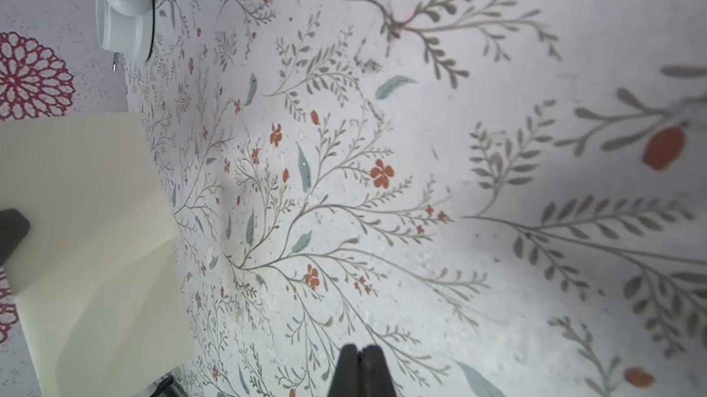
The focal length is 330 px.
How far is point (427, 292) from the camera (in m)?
0.144
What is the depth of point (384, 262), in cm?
16.2
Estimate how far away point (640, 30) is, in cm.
8.8
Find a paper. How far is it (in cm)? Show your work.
Location: (92, 280)
Edge pixels: (52, 118), (134, 394)
Size in pixels = √((134 - 52)² + (394 - 118)²) = 288 px
True size ≈ 19.9 cm
Depth = focal length · true size / size in pixels = 330 · 19.9 / 288 = 22.8 cm
